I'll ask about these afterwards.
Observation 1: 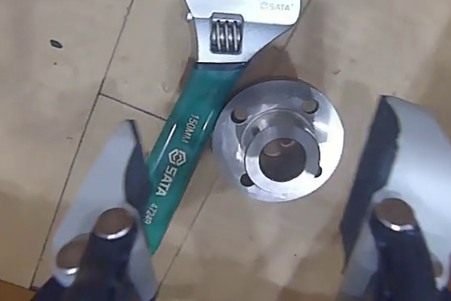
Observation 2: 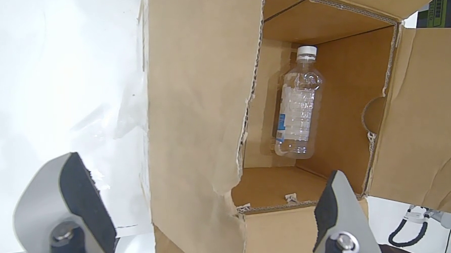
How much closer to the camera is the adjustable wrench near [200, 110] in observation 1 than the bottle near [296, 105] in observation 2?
237 mm
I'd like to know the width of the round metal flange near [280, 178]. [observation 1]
Around 52 mm
